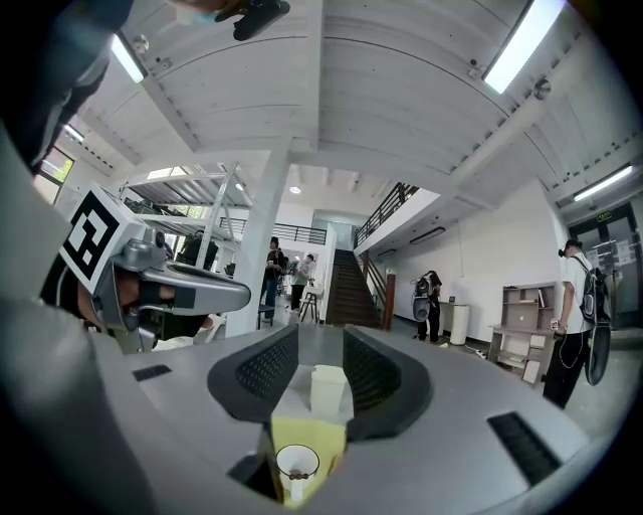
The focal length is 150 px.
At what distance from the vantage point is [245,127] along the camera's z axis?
1.52 metres

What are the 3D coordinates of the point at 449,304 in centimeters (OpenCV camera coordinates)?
(260.3, 100.1, 250.6)

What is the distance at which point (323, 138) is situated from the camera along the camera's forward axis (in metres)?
1.67

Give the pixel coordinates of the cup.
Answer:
[298, 462]

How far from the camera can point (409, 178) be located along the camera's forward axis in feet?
5.88

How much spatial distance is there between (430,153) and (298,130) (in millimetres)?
1723

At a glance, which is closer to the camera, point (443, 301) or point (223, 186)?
point (223, 186)

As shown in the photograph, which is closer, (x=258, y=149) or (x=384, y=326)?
(x=258, y=149)

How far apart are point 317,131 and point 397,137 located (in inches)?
37.43

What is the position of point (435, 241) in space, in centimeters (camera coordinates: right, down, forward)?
(303.1, -36.2, 352.8)

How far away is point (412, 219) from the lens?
9.351ft

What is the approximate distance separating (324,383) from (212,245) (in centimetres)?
138.2

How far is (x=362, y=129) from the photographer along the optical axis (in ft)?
4.78

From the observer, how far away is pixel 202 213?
18.194 ft

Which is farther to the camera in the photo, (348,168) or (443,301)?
(443,301)

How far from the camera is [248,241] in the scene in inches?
54.82

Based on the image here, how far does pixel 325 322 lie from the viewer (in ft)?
10.30

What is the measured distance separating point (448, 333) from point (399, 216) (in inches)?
114.04
